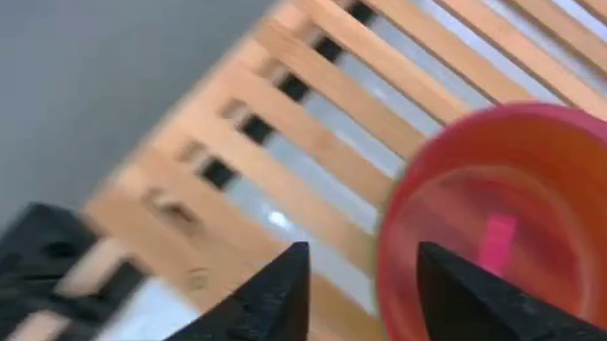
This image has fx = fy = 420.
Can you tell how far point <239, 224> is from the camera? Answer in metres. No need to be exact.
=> Around 0.18 metres.
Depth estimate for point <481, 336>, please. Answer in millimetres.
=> Around 69 millimetres.
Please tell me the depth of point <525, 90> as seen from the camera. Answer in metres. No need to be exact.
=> Around 0.20 metres.
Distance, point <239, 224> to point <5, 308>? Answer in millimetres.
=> Around 265 millimetres.
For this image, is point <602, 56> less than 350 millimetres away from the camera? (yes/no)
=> Yes.
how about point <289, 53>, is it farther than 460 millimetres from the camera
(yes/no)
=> No.
